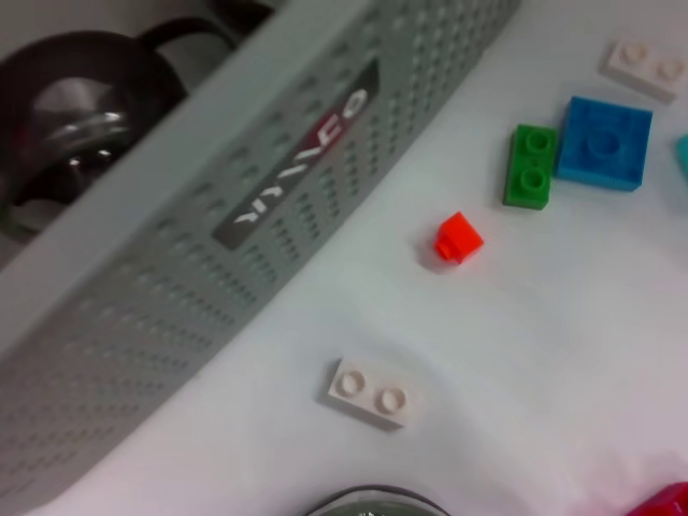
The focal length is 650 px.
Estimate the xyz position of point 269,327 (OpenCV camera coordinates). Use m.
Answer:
(-0.027, 0.026, 0.258)

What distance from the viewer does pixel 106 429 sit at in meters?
0.20

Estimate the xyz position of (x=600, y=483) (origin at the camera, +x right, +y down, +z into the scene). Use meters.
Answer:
(0.095, 0.080, 0.240)

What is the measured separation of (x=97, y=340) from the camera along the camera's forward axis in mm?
146

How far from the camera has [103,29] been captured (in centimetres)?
28.9

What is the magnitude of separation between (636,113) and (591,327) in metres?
0.09

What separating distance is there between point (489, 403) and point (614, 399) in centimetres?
4.6

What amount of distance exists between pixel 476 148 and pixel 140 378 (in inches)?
6.32

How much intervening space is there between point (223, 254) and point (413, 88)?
81mm

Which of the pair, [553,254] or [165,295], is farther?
[553,254]

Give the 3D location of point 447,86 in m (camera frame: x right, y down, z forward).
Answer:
(0.040, -0.064, 0.239)

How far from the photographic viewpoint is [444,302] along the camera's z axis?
257mm

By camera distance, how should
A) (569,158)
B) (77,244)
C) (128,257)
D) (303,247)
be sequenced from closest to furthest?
1. (77,244)
2. (128,257)
3. (303,247)
4. (569,158)

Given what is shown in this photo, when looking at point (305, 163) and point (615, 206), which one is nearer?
point (305, 163)

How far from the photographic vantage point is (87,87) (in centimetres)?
21.2

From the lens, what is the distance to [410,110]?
0.21 meters

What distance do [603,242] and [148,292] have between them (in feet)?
0.61

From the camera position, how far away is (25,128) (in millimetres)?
210

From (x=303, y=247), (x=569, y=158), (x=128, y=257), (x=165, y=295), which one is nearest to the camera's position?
(x=128, y=257)

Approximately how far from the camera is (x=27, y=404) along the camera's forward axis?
0.14m

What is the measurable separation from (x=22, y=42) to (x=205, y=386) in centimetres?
17.2

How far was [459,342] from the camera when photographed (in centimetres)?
25.3
